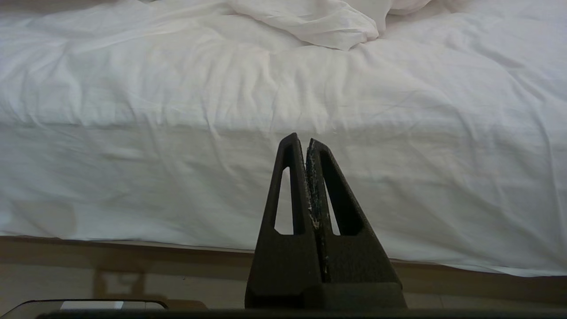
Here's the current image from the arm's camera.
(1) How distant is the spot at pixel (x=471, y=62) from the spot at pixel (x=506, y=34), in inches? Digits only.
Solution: 4.6
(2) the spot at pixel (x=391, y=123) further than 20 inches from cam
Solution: Nope
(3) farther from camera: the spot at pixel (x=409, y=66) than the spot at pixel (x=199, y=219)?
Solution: Nope
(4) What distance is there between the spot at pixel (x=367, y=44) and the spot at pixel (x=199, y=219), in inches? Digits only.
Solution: 13.0
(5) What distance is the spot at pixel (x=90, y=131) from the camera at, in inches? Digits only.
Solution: 13.9
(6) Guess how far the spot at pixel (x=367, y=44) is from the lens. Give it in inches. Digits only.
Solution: 14.6
